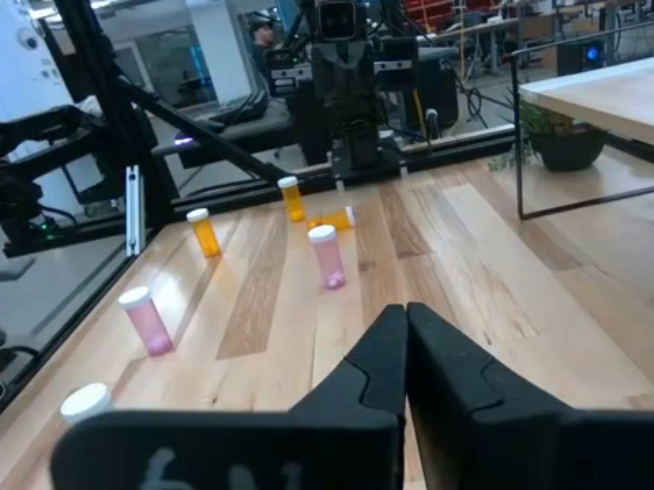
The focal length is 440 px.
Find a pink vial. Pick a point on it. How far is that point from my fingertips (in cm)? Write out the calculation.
Where the fingertips would meet: at (405, 322), depth: about 10.9 cm
Pink vial: at (136, 301), depth: about 37.9 cm
Forward = object depth - fingertip depth = 37.9 - 10.9 = 27.0 cm
Right of the fingertips: about -20.6 cm
Down from the fingertips: about 2.8 cm
Total distance = sqrt(forward^2 + right^2 + down^2) = sqrt(27.0^2 + (-20.6)^2 + 2.8^2) = 34.1 cm
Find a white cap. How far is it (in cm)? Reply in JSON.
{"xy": [89, 402], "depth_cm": 27.0}
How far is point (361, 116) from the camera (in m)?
0.696
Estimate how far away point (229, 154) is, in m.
0.722
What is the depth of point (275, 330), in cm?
40.9
